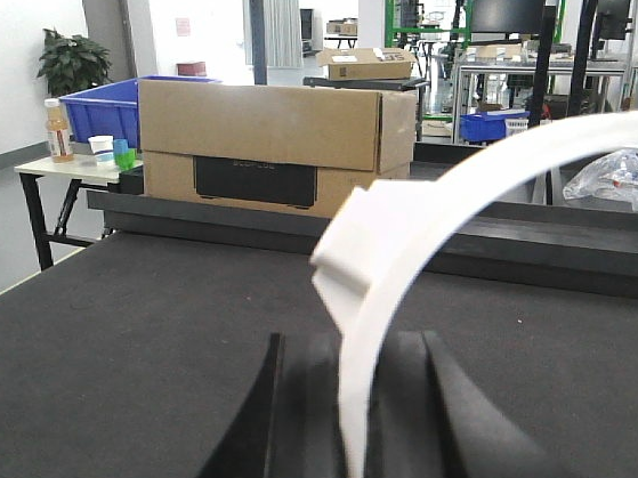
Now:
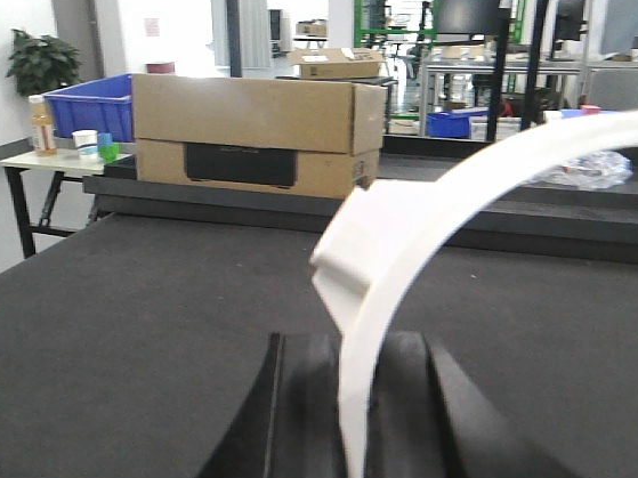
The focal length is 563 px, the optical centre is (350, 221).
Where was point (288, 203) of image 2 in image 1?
[307, 226]
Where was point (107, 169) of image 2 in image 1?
[123, 178]
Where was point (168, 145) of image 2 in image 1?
[176, 158]
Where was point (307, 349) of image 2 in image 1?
on the gripper
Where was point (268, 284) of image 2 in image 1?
[280, 323]
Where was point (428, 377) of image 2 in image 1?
on the gripper
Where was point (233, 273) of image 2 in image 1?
[242, 307]
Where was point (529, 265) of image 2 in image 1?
[583, 305]
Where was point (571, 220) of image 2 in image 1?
[635, 254]
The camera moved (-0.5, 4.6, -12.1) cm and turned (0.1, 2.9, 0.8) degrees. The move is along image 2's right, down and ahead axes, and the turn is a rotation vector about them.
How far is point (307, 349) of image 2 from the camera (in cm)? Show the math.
Same point in image 1: it moves with the camera, so can't triangulate
Estimated depth ≈ 10.2 cm
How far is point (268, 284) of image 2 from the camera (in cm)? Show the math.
Same point in image 1: (280, 323)
Lens distortion: small
With the camera's turn undone = (280, 323) rotated by (-0.1, -2.9, -0.8) degrees = (252, 326)
Parallax in y = 326 - 284 = 42 px
Pixels from centre = 326 - 221 = 105 px
Depth = (focal length * move down - pixels from centre * move ahead) / parallax = (563 * 4.6 - 105 * (-12.1)) / 42 = (2589.8 - (-1270.5)) / 42 = 3860.3 / 42 = 91.9 cm
